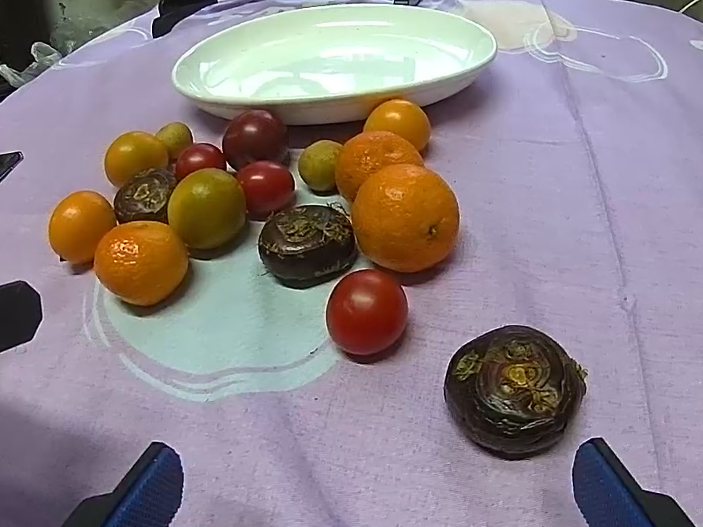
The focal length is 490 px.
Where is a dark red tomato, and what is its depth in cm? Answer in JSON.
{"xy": [366, 309], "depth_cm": 16.9}
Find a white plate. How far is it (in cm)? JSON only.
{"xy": [314, 64], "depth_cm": 37.7}
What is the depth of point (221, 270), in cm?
21.7
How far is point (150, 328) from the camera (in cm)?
19.4
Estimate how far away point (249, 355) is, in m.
0.184
